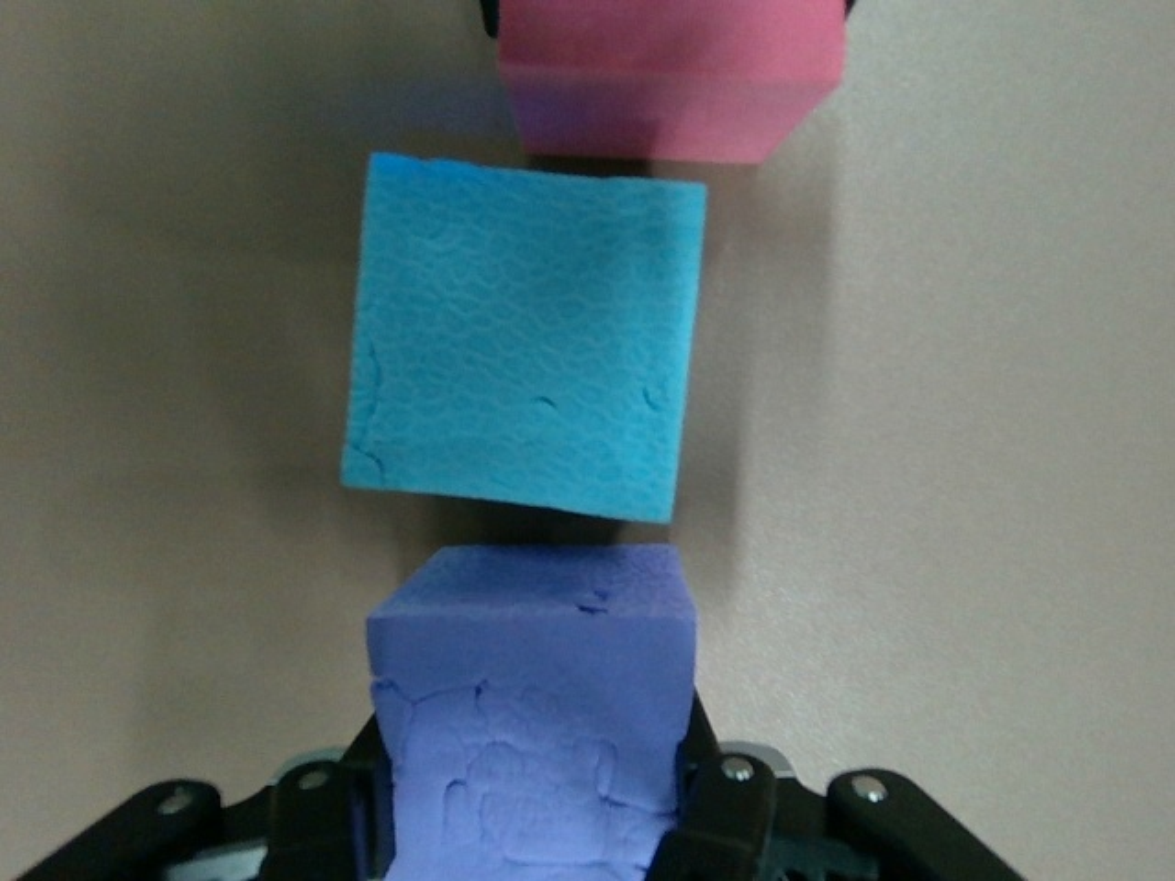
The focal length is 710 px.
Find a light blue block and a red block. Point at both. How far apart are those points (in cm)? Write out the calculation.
Light blue block: pixel (524, 331), depth ≈ 12.2 cm
Red block: pixel (663, 74), depth ≈ 12.6 cm
Gap in the image plane ≈ 5.3 cm
Depth gap = 12.6 - 12.2 = 0.4 cm
Distance = √(gap in the image plane² + depth gap²) = √(5.3² + 0.4²) = 5.3 cm
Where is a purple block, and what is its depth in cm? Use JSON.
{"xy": [535, 716], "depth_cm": 12.0}
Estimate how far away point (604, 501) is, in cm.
12.3
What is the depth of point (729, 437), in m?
0.183
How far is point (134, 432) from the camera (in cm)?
19.0
